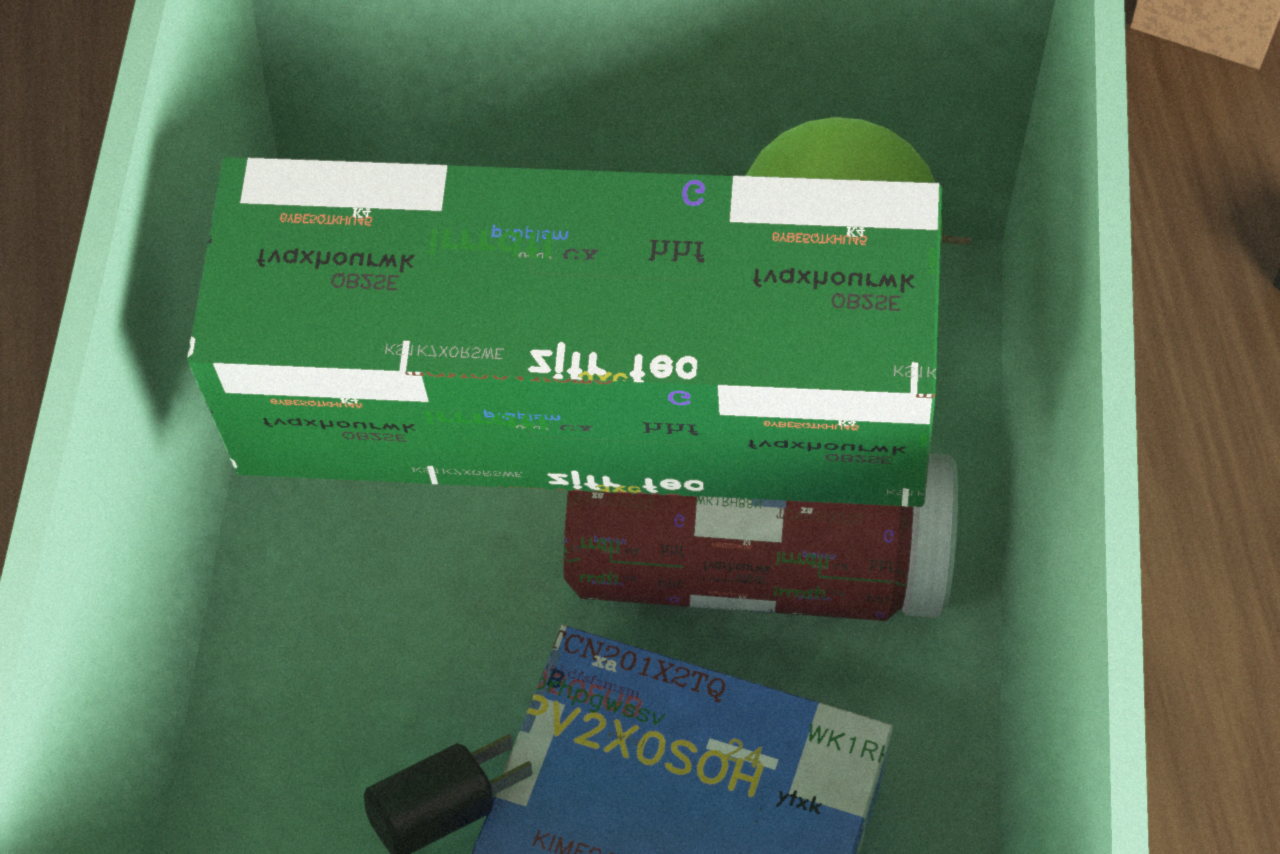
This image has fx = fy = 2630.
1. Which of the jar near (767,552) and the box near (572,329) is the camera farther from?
the jar
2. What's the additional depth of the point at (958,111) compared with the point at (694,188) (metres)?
0.199 metres
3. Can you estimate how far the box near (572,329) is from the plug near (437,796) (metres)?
0.173 metres
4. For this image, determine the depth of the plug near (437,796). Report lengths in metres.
0.828 metres
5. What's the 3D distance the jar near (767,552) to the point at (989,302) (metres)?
0.174 metres
